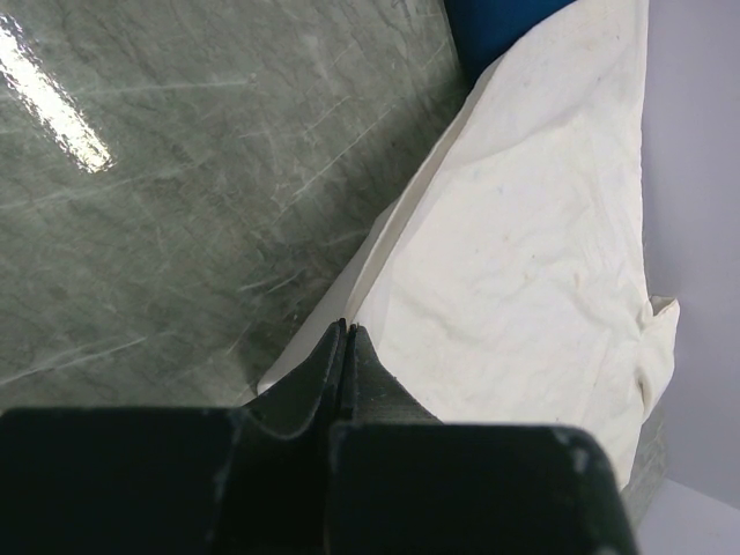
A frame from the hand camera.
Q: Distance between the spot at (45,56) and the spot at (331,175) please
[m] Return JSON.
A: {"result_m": 0.136}
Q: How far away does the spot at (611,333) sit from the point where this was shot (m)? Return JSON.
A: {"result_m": 0.514}
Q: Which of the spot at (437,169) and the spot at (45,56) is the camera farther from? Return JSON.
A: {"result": "spot at (437,169)"}
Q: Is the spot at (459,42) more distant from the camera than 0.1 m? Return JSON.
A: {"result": true}
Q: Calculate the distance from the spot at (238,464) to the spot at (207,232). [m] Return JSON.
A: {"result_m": 0.196}
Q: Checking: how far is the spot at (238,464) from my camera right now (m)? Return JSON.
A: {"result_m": 0.038}
